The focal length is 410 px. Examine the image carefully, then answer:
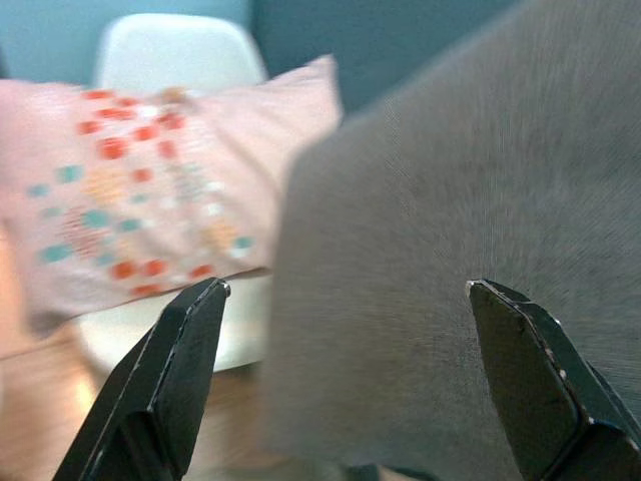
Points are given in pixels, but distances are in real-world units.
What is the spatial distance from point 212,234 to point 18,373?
2.264 feet

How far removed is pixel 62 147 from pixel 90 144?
36 millimetres

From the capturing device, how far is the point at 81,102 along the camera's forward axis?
1.874 feet

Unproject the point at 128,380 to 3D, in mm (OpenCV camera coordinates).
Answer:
(-34, 24, 70)

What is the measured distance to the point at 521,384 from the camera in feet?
0.274

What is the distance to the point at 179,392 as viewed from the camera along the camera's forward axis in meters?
0.078

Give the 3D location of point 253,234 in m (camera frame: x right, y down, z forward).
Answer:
(-0.107, -0.006, 0.629)

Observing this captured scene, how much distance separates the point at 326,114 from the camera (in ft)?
2.320

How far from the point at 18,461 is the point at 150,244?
60.3 cm

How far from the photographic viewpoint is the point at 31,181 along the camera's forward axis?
54.4 cm

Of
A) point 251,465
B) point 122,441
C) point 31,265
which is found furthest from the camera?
point 251,465

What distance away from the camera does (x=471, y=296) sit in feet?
0.378

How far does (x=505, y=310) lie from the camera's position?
92 millimetres

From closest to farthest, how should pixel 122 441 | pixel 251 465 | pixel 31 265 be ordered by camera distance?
pixel 122 441 → pixel 31 265 → pixel 251 465

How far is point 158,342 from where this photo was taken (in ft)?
0.256

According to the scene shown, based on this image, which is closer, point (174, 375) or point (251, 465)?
point (174, 375)

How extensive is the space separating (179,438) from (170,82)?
719 millimetres

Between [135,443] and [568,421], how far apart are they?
0.240 feet

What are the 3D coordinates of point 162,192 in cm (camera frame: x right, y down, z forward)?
(-22.7, -6.5, 57.5)

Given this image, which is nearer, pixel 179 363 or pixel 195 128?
pixel 179 363

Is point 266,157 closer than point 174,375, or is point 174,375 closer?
point 174,375

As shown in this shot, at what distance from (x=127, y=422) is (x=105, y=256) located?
57.2cm

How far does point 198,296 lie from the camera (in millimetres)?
96
